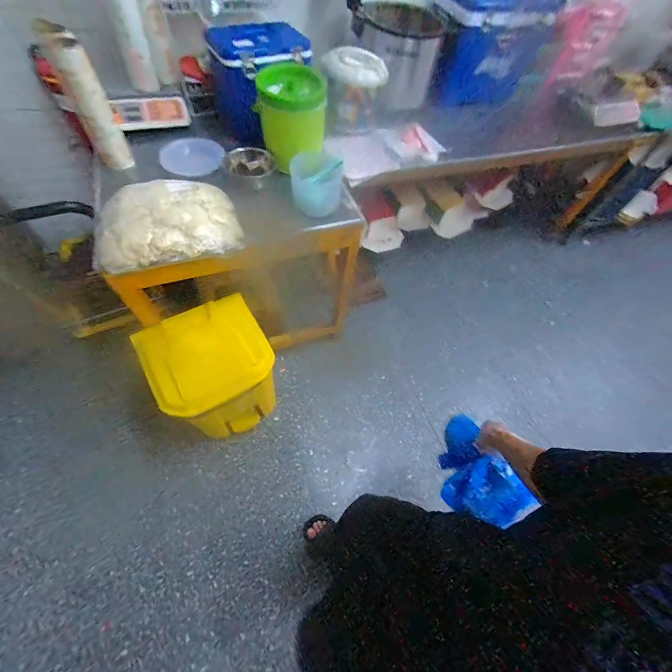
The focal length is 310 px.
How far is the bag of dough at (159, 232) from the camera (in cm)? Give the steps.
Edges: (93, 236), (235, 209)
Actual size ~ 41.4 cm
Apparent size = sqrt((235 - 93)**2 + (236 - 209)**2) = 145 px
Depth = focal length * actual size / apparent size = 310 * 41.4 / 145 = 88.5 cm
